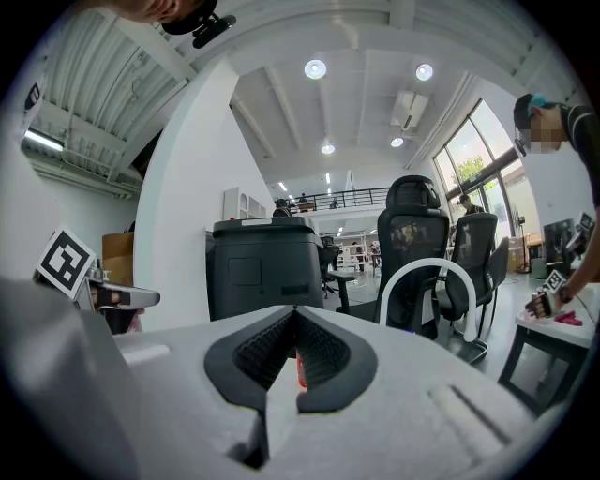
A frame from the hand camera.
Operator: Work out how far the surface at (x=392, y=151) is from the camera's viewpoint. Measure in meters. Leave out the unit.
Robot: 4.45
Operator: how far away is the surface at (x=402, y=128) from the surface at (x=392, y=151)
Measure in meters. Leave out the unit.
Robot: 1.40
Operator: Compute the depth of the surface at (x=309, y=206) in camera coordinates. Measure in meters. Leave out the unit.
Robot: 5.74
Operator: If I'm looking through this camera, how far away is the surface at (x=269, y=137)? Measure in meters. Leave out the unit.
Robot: 4.72
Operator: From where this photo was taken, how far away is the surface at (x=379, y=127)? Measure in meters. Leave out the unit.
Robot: 3.71
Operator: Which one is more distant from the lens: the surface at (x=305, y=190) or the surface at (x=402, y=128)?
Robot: surface at (x=305, y=190)
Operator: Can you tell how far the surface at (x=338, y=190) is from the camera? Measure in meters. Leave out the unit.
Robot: 5.71
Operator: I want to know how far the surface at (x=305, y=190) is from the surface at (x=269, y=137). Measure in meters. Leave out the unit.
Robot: 2.63
